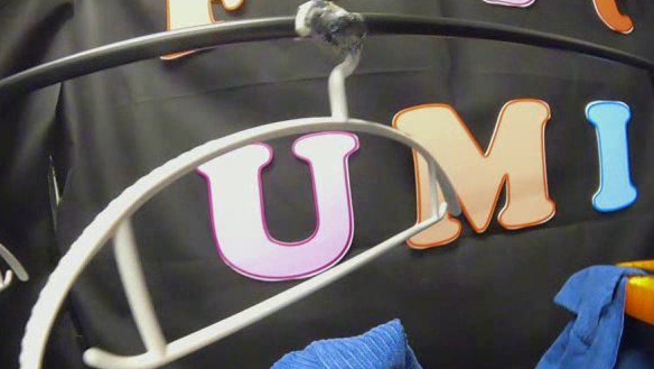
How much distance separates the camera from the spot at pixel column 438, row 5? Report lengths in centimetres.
Its depth is about 59.0 centimetres.
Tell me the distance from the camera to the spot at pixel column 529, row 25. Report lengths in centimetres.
61.4 centimetres from the camera.
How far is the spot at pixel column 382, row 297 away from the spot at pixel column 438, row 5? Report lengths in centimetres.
They're about 64.8 centimetres apart.
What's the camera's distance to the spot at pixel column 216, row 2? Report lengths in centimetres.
The camera is 58.6 centimetres from the spot at pixel column 216, row 2.
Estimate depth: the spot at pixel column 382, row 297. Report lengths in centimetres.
Somewhere near 63.1 centimetres.
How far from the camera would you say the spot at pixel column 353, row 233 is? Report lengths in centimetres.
About 65.9 centimetres from the camera.
